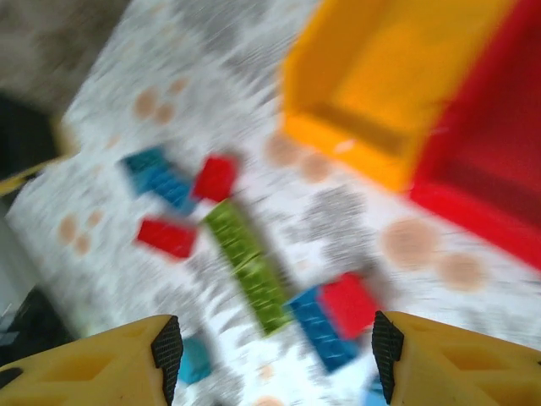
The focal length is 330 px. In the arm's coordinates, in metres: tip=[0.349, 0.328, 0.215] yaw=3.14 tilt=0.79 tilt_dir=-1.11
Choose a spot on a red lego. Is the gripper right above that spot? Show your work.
Red lego: at (350, 308)
Going straight down, the gripper lands at: (368, 300)
Error right in the image: about -0.014 m
Error up in the image: about -0.005 m
Image right, in the arm's axes = (cos(yaw), sin(yaw)) = (cos(3.14), sin(3.14)) = (-1.000, 0.002)
Image up, in the arm's axes = (-sin(yaw), cos(yaw)) = (-0.002, -1.000)
Move = error right * image right + error up * image up = -0.014 * (-1.000, 0.002) + (-0.005) * (-0.002, -1.000) = (0.014, 0.005) m
Goal = tip + move = (0.349, 0.328) + (0.014, 0.005) = (0.363, 0.333) m
Distance to move = sqrt(0.014^2 + 0.005^2) = 0.015 m
Lined up (within 0.02 m)? 0.015 < 0.02, so yes
